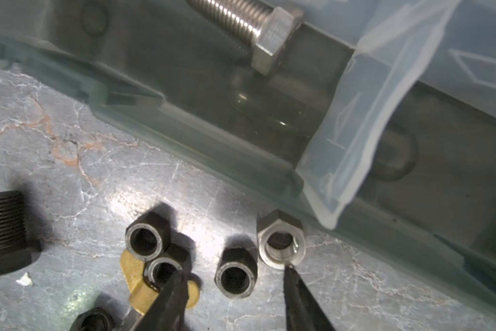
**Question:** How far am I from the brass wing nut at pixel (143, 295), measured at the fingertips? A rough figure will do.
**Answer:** 59 mm

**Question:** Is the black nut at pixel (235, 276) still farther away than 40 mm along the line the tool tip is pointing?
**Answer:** Nope

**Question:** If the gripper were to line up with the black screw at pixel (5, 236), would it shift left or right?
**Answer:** Left

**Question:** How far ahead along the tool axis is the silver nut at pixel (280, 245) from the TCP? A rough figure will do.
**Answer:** 31 mm

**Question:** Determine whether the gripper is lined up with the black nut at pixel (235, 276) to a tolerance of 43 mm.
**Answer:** Yep

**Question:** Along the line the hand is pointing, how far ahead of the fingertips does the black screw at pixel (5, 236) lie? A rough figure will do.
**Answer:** 30 mm

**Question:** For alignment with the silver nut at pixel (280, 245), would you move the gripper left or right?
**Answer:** Right

